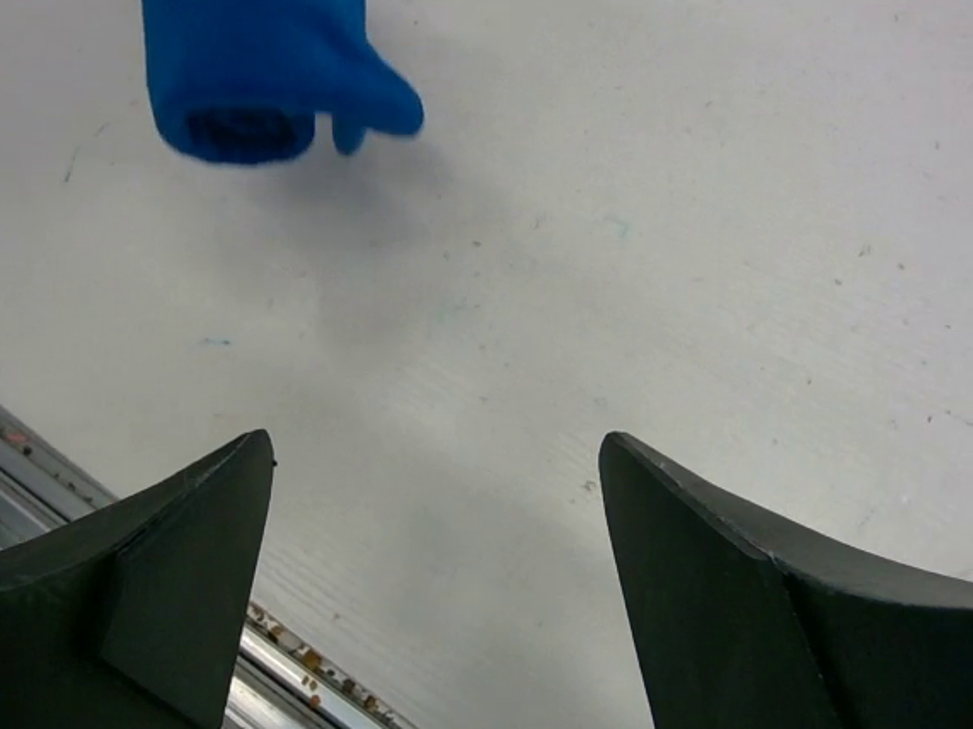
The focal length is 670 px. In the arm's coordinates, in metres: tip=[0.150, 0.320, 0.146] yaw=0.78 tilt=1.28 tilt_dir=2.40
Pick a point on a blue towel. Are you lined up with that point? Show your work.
Blue towel: pixel (254, 34)
Going straight down, the gripper lands at: (490, 540)
Offset right in the image ≈ -0.062 m
Offset up in the image ≈ 0.143 m
Image right, in the arm's axes = (cos(yaw), sin(yaw)) = (cos(0.78), sin(0.78)) = (0.711, 0.703)
Image up, in the arm's axes = (-sin(yaw), cos(yaw)) = (-0.703, 0.711)
Move = offset right × image right + offset up × image up = -0.062 × (0.711, 0.703) + 0.143 × (-0.703, 0.711) = (-0.145, 0.058) m
New position = tip + move = (0.150, 0.320) + (-0.145, 0.058) = (0.005, 0.378) m
Length of the move = √((-0.145)² + 0.058²) = 0.156 m
Lined up (within 0.02 m)? 0.156 ≥ 0.02, so no
